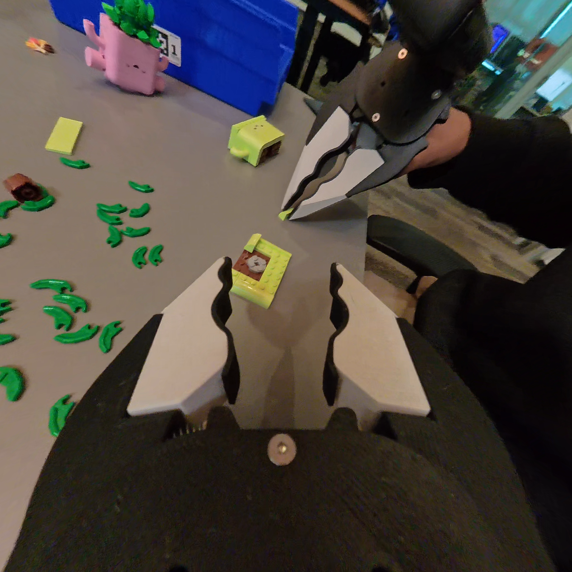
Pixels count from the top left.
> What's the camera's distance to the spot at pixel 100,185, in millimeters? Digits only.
197
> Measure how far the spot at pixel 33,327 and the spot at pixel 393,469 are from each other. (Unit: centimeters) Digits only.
18.1
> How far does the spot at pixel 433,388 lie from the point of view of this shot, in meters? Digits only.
0.066
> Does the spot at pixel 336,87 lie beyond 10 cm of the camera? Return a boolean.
true
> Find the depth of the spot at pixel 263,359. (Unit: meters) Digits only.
0.169
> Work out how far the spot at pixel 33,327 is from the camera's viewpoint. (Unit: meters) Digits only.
0.132
